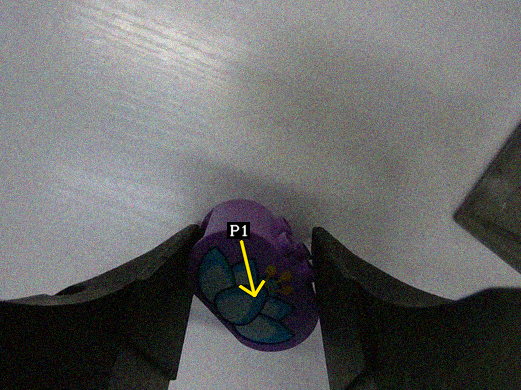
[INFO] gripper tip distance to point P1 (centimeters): 3.2
